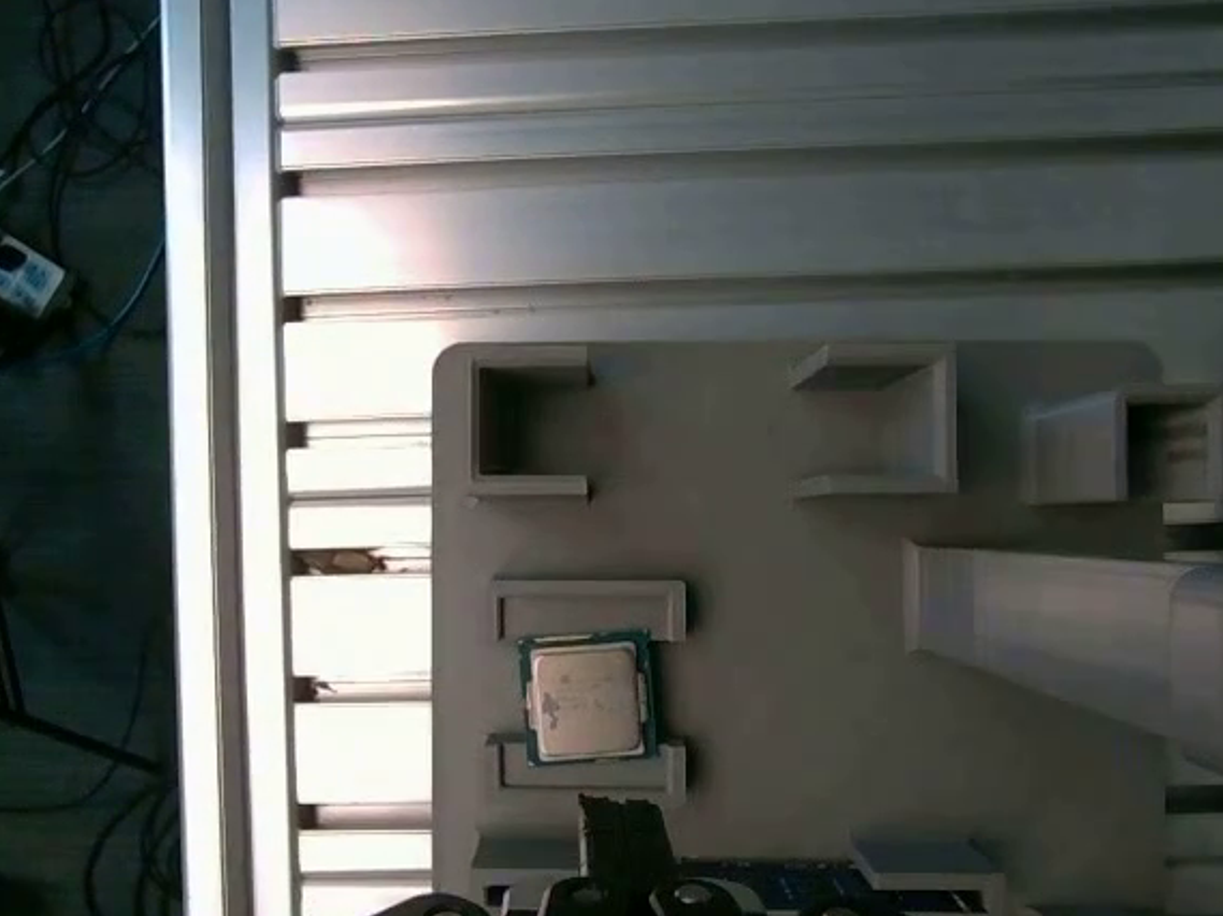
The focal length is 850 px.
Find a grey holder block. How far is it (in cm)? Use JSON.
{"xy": [897, 388], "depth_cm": 24.1}
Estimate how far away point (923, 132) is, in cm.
26.0
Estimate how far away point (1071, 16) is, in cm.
25.9
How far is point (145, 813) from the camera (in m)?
1.116
